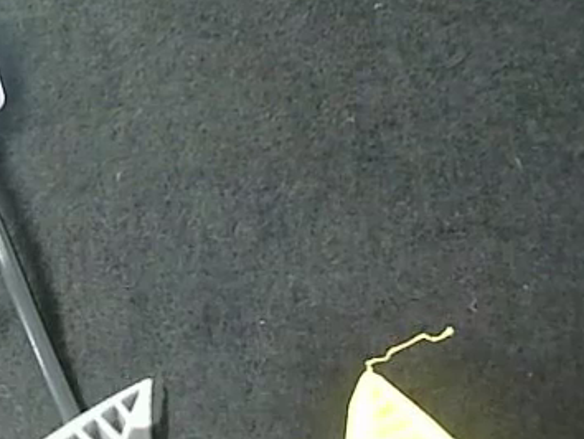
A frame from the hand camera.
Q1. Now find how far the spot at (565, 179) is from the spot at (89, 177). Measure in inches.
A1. 4.3 in

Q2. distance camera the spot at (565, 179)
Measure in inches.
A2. 6.4 in

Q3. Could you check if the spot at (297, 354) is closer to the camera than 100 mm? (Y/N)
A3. N

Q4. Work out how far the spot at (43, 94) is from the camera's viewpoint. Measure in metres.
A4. 0.198 m

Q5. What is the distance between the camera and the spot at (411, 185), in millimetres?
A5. 168 mm

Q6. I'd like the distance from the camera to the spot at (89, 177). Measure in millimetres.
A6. 186 mm

